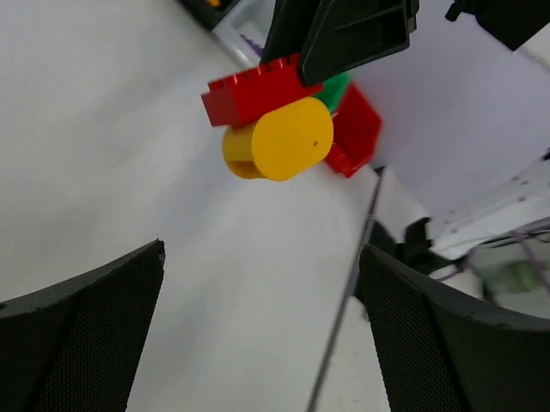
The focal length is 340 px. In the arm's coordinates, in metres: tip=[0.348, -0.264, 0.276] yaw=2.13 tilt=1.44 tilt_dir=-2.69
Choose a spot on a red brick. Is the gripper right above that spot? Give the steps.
Red brick: pixel (259, 86)
Spot straight below the gripper: (98, 327)
Offset right in the picture ≈ -0.016 m, ignoring height (the point only appears right of the landing spot because of the viewpoint)
Offset up in the picture ≈ 0.080 m
Picture right, in the arm's axes = (cos(yaw), sin(yaw)) = (cos(2.13), sin(2.13)) = (-0.531, 0.848)
Picture up, in the arm's axes = (-sin(yaw), cos(yaw)) = (-0.848, -0.531)
Move = offset right × picture right + offset up × picture up = -0.016 × (-0.531, 0.848) + 0.080 × (-0.848, -0.531) = (-0.059, -0.056) m
New position = tip + move = (0.348, -0.264) + (-0.059, -0.056) = (0.289, -0.320) m
Distance to move = √((-0.059)² + (-0.056)²) = 0.081 m
Lined up (within 0.02 m)? 0.081 ≥ 0.02, so no
